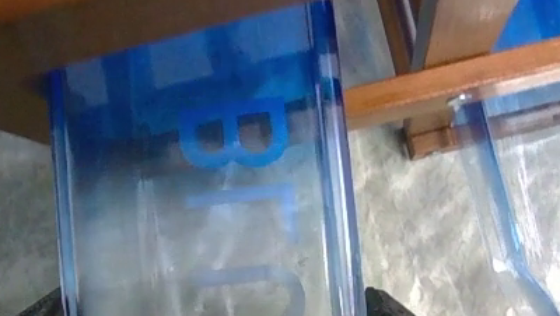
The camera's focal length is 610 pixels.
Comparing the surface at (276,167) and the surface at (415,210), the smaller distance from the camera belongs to the surface at (276,167).
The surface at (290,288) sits 119 millimetres from the camera.
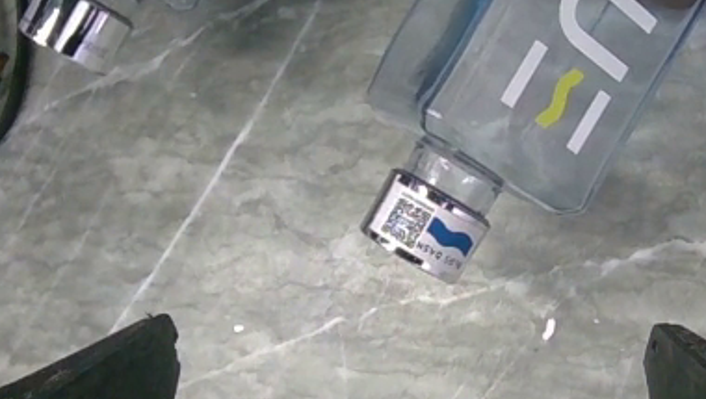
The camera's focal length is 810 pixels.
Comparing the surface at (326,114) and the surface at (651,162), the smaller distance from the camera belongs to the surface at (651,162).
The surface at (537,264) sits 298 millimetres from the camera.
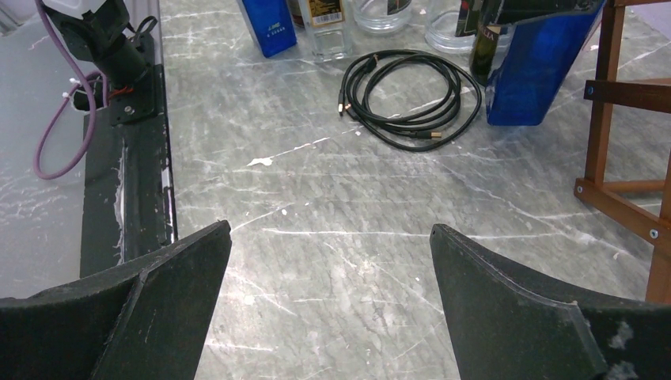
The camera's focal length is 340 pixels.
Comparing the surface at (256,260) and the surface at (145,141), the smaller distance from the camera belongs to the surface at (256,260).
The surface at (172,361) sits 100 millimetres from the camera.
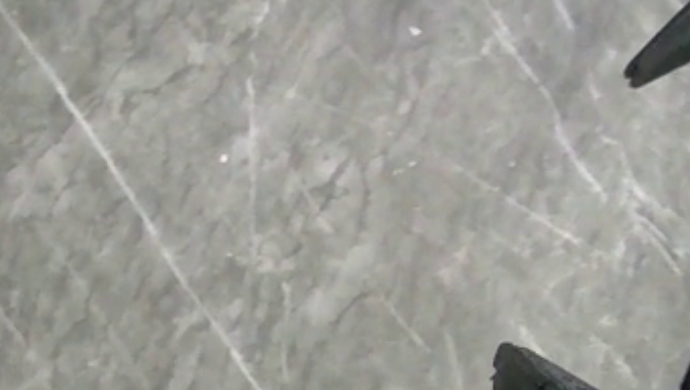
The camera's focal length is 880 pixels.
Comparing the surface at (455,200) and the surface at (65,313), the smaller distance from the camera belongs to the surface at (65,313).
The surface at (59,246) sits 375 millimetres from the camera.
